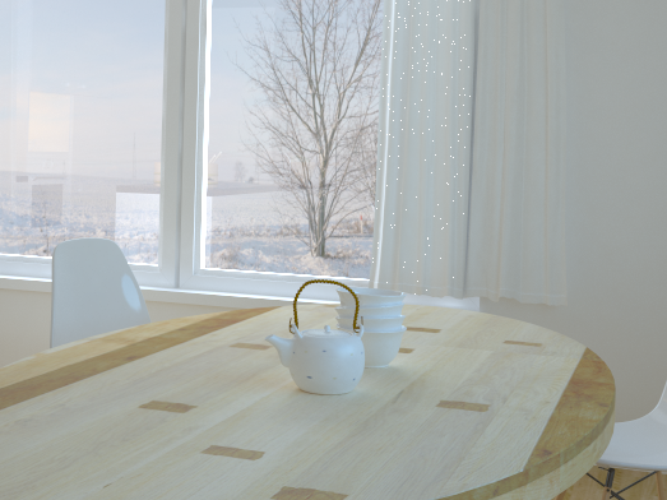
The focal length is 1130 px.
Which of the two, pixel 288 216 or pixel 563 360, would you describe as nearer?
pixel 563 360

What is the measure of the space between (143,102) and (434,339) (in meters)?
2.68

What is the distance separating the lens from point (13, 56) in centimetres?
530

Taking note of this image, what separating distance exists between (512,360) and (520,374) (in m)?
0.16

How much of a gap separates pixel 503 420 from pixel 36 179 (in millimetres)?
3750

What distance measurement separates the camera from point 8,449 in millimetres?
1693

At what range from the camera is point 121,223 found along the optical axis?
5196 millimetres

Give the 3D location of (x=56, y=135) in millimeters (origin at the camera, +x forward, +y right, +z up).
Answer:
(5261, -1314, 537)

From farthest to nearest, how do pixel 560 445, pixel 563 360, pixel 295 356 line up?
pixel 563 360 > pixel 295 356 > pixel 560 445

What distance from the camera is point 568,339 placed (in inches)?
116

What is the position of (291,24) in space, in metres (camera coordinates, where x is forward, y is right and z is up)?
(4.89, -0.18, 0.99)

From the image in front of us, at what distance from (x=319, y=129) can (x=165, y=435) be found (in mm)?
3181

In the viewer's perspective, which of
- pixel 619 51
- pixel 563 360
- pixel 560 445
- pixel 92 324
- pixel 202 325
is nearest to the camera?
pixel 560 445

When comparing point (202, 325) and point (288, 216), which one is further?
point (288, 216)

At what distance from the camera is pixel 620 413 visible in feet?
14.9

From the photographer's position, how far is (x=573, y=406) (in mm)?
2170

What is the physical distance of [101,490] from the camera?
1523 millimetres

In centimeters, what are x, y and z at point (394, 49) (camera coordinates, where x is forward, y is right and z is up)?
(459, 25, 82)

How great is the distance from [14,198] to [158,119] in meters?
0.86

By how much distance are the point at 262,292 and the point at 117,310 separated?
5.20 feet

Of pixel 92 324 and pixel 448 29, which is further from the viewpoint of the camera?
pixel 448 29

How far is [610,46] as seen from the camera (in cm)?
443

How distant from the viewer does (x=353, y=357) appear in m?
2.16
